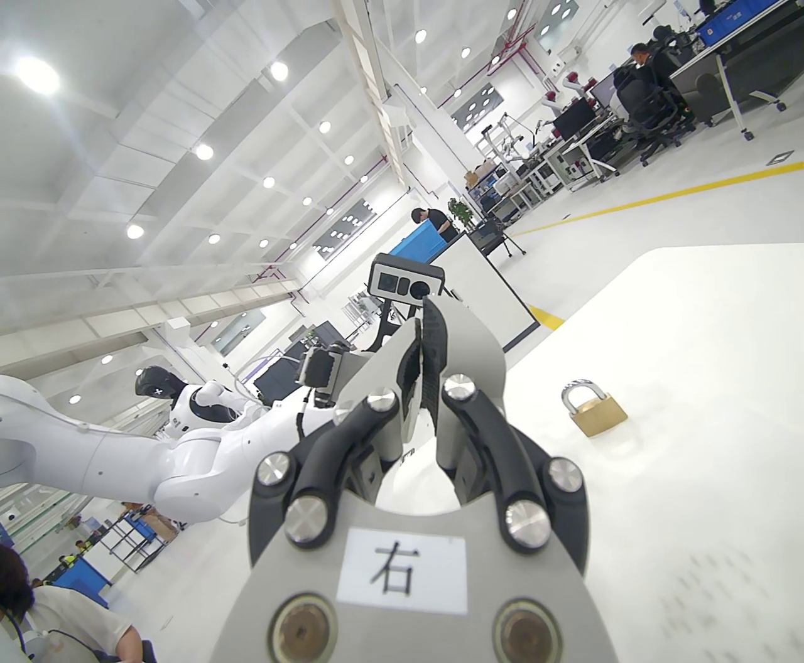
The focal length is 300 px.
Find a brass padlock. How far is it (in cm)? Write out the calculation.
Pixel: (601, 413)
Endpoints: (574, 421), (606, 393)
Apparent span = √((606 − 574)² + (421 − 393)²) = 43 px
Real span ≈ 4.1 cm
Distance from the camera = focal length × real span / apparent span = 300 × 4.1 / 43 = 28.6 cm
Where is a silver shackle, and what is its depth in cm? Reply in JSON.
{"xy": [573, 385], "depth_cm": 29.3}
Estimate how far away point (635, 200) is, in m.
2.710
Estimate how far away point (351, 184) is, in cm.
641.4
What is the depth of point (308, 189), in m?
5.684
